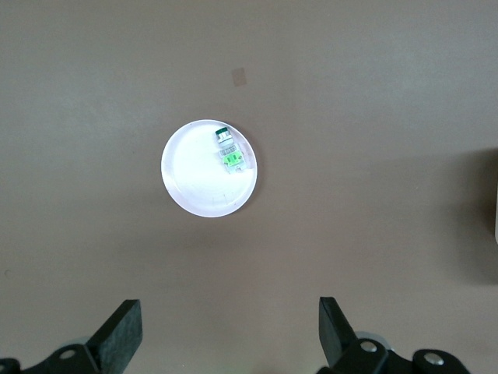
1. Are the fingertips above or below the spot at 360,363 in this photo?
Above
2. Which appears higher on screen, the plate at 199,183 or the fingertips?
The plate at 199,183
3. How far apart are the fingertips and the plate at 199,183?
Approx. 17.4 inches
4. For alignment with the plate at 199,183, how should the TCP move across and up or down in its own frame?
Left by 3.6 inches, then up by 1.5 inches
